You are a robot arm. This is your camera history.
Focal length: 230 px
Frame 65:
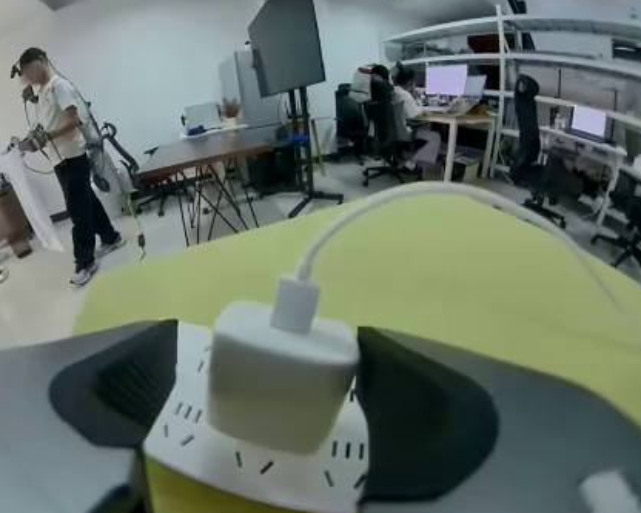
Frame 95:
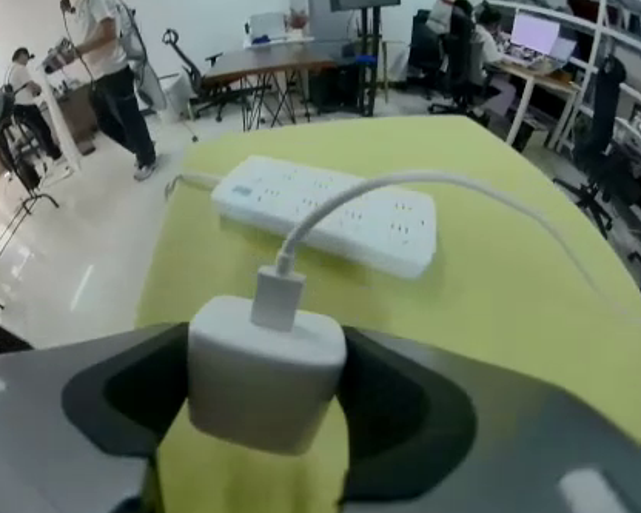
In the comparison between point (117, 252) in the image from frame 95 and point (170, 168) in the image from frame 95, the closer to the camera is point (117, 252) in the image from frame 95.
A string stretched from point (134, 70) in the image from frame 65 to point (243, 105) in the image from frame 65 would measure 1.45 m.
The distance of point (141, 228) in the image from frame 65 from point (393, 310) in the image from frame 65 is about 2.40 m.
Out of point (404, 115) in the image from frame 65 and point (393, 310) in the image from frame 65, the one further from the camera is point (404, 115) in the image from frame 65.
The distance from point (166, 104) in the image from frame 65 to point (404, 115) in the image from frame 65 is 2.64 m.
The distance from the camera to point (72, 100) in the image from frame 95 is 1.49 m.
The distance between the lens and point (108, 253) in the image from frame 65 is 1.49 m.
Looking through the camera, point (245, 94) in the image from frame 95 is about 2.39 m away.
